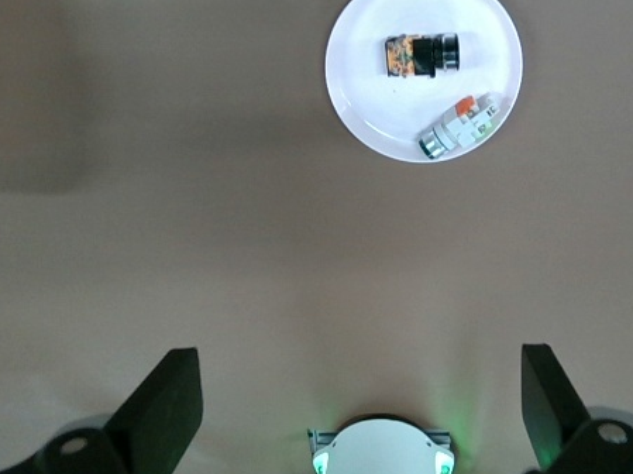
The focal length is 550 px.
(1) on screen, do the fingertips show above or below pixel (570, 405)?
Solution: The fingertips appear above pixel (570, 405) in the frame.
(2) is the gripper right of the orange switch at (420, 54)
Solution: No
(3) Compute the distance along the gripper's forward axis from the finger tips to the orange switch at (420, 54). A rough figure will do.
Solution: Around 35 centimeters to go.
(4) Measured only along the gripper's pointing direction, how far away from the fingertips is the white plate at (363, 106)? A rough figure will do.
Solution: Approx. 39 centimeters.
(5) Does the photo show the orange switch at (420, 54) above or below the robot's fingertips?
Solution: In the photo, the orange switch at (420, 54) is above the robot's fingertips.
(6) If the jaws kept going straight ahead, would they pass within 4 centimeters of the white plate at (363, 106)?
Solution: No
